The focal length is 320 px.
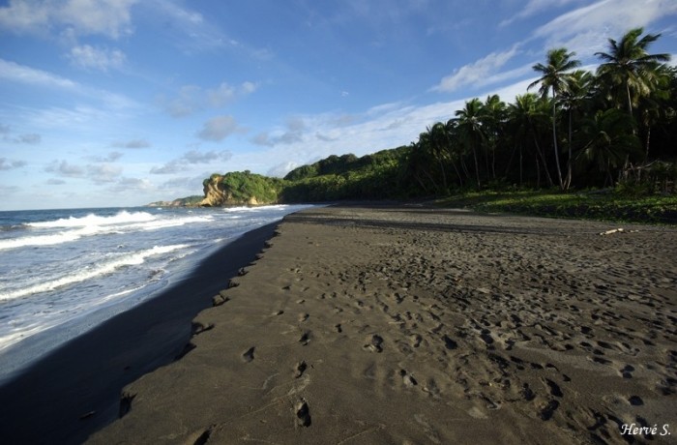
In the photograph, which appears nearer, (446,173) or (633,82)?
(633,82)

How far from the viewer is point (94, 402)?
3650 mm

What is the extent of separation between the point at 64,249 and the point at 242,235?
8828 millimetres

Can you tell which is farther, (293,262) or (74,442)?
(293,262)

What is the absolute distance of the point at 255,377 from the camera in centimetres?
335

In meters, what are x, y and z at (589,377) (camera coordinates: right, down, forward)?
(2.51, 1.55, 3.24)

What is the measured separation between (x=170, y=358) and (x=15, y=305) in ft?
21.3

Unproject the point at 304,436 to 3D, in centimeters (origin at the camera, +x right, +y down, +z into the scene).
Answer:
(-27, 167, 252)

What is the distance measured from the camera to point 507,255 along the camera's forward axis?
359 inches

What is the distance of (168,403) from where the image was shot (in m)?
2.95

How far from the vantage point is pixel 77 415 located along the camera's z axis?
346 cm

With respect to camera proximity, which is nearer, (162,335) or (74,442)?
(74,442)

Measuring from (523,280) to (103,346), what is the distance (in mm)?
7886

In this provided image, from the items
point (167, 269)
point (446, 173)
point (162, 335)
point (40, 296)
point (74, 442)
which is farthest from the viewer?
point (446, 173)

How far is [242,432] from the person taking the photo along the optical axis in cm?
256

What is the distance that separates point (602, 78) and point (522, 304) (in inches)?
1335

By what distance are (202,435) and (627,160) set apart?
121 feet

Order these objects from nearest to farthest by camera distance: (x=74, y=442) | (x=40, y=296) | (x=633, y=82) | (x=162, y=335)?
(x=74, y=442) < (x=162, y=335) < (x=40, y=296) < (x=633, y=82)

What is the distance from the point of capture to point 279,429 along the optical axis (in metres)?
2.61

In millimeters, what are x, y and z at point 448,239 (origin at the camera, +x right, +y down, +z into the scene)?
(4294, 662, 12664)

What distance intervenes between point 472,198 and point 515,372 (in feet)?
121

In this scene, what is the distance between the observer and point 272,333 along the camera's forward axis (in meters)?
4.46

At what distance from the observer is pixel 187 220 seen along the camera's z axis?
1523 inches
